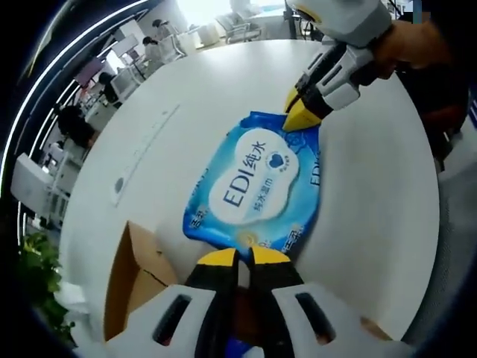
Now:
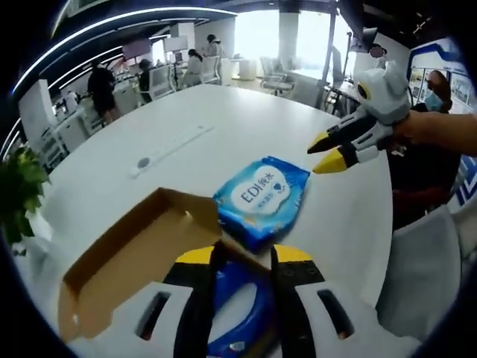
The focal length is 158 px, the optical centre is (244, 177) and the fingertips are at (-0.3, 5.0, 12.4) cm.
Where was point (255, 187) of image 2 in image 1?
[241, 175]
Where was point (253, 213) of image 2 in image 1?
[250, 223]
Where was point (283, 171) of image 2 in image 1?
[278, 130]
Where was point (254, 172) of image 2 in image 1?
[234, 149]
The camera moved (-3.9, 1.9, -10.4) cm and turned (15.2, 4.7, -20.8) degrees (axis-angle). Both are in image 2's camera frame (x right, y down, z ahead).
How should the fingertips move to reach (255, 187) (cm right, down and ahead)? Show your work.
Same point in image 1: (241, 175)
Lens distortion: small
Without the rotation = (241, 175) rotated by (-15.2, -4.7, 20.8) degrees = (221, 214)
Disparity in x = 221 - 255 = -34 px
Pixels from centre = 221 - 244 = -23 px
Depth = (focal length · move right - pixels from centre · move ahead) / disparity = (158 · (-3.9) - (-23) · (-10.4)) / (-34) = (-616.2 - 239.2) / (-34) = -855.4 / (-34) = 25.2 cm
Right of the camera = (x - centre x) · depth / focal length = (255 - 244) · 25.2 / 158 = 1.8 cm
Down from the camera = (y - centre y) · depth / focal length = (187 - 177) · 25.2 / 158 = 1.6 cm
From the fingertips = (right, down, depth) - fingertips = (1.8, 1.6, 25.2) - (-0.3, 5.0, 12.4) = (2.1, -3.4, 12.8) cm
Would closing now pinch that exact spot? no
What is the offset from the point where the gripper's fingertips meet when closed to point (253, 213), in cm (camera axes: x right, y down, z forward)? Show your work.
Same point in image 1: (250, 223)
Lens distortion: small
Without the rotation = (250, 223) rotated by (-15.2, -4.7, 20.8) degrees = (210, 269)
Disparity in y = 269 - 213 = 56 px
Pixels from centre = 269 - 177 = 92 px
Depth = (focal length · move down - pixels from centre · move ahead) / disparity = (158 · 1.9 - 92 · (-10.4)) / 56 = (300.2 - (-956.8)) / 56 = 1257 / 56 = 22.4 cm
Right of the camera = (x - centre x) · depth / focal length = (253 - 244) · 22.4 / 158 = 1.3 cm
Down from the camera = (y - centre y) · depth / focal length = (213 - 177) · 22.4 / 158 = 5.1 cm
From the fingertips = (right, down, depth) - fingertips = (1.3, 5.1, 22.4) - (-0.3, 5.0, 12.4) = (1.6, 0.1, 10.0) cm
Would closing now pinch that exact spot? no
